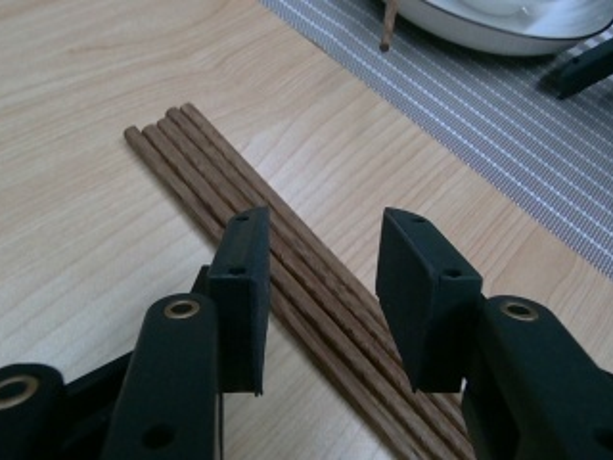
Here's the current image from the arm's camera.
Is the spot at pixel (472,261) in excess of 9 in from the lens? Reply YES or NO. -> NO.
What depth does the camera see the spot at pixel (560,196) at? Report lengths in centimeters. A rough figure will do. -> That's 22 cm.
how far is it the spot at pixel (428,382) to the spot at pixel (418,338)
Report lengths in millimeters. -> 9 mm
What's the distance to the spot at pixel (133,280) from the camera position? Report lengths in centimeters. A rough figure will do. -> I'd say 15 cm.
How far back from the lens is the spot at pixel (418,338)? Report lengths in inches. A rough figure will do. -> 3 in.
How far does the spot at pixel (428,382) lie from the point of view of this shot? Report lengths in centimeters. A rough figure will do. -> 8 cm from the camera.
